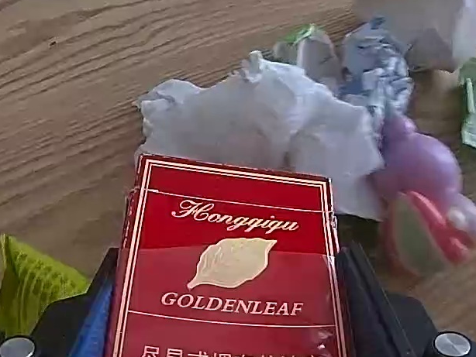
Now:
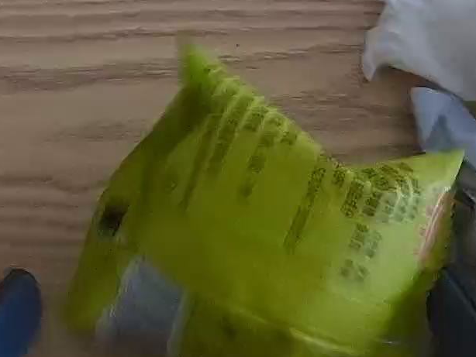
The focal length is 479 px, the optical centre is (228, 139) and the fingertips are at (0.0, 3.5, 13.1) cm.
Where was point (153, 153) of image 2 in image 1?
[4, 304]
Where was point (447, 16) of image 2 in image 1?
[183, 129]
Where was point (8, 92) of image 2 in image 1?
out of view
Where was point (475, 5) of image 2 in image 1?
[197, 116]
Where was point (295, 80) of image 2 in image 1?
[94, 207]
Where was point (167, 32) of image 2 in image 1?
[2, 202]
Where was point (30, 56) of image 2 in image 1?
out of view
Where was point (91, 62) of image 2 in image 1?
out of view
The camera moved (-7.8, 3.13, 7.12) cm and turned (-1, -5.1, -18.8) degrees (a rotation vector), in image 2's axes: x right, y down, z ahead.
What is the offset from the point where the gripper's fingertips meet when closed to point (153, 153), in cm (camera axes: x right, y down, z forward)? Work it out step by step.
Match in image 1: (4, 304)
Lens distortion: too large to triangulate
Estimated depth ≈ 10.6 cm
Right of the camera = (x − centre x) × depth / focal length = (153 − 228) × 10.6 / 479 = -1.7 cm
Down from the camera = (y − centre y) × depth / focal length = (153 − 139) × 10.6 / 479 = 0.3 cm
From the fingertips = (right, down, depth) − fingertips = (-1.7, 0.3, 10.6) − (0.0, 3.5, 13.1) = (-1.7, -3.2, -2.5) cm
Between the fingers? no
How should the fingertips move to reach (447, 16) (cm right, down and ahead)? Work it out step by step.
Match in image 1: (183, 129)
Lens distortion: too large to triangulate
Estimated depth ≈ 15.5 cm
Right of the camera ≈ 7.9 cm
Down from the camera ≈ -4.4 cm
From the fingertips = (right, down, depth) − fingertips = (7.9, -4.4, 15.5) − (0.0, 3.5, 13.1) = (7.9, -7.9, 2.4) cm
Between the fingers? no
